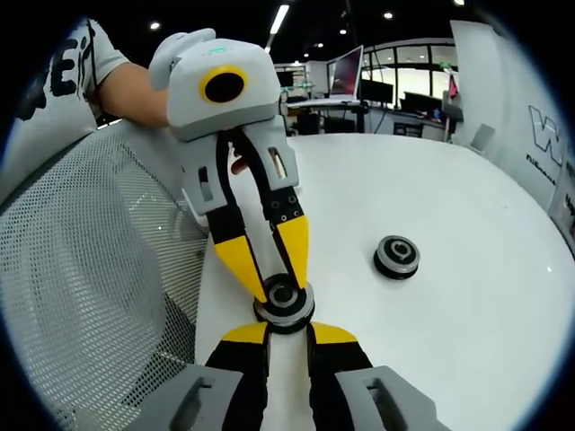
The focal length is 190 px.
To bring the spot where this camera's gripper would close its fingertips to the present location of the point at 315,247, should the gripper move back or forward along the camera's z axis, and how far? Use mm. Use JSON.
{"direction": "forward", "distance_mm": 55}

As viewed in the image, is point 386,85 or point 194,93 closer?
point 194,93

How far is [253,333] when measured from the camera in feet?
0.296

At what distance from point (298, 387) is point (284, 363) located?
2.0 centimetres

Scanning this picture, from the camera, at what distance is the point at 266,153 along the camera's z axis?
119 mm

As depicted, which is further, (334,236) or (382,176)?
(382,176)

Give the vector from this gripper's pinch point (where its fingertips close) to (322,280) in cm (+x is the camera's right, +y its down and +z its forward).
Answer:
(2.4, -2.0, 2.6)

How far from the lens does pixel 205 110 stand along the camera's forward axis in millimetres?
80

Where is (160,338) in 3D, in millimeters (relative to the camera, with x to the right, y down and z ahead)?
(-119, 100, 124)

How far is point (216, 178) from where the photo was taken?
11.3 cm

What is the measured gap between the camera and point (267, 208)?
12.2cm

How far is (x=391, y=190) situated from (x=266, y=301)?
0.243 m

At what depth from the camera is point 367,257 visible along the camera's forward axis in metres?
0.166

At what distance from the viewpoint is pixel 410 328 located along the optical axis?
10.8cm

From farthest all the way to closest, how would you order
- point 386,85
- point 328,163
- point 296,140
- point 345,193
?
point 386,85 → point 296,140 → point 328,163 → point 345,193

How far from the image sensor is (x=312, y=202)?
241mm

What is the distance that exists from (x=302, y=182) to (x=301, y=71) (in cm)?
517.9

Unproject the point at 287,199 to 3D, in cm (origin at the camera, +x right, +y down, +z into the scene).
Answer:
(-0.1, -1.9, 12.2)

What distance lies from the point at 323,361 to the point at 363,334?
5.9 centimetres

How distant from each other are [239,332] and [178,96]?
132mm

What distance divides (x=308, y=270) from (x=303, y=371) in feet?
0.279

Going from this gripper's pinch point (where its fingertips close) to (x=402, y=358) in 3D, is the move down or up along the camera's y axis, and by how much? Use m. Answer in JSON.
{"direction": "down", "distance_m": 0.028}

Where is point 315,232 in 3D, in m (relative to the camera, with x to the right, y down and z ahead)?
(0.028, 0.002, 0.198)

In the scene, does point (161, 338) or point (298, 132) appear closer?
point (161, 338)

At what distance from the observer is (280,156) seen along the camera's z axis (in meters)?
0.121

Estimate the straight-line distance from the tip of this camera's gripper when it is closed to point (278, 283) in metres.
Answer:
0.027

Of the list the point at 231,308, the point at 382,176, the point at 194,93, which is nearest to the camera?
the point at 194,93
